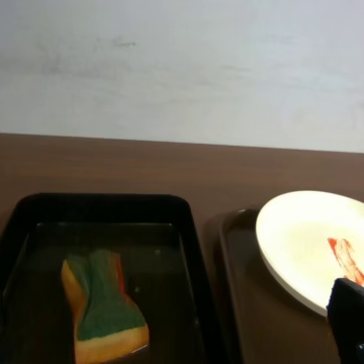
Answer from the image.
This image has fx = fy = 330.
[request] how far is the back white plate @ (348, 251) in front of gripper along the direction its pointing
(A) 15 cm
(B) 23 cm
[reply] B
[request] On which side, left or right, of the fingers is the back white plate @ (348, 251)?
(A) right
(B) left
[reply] A
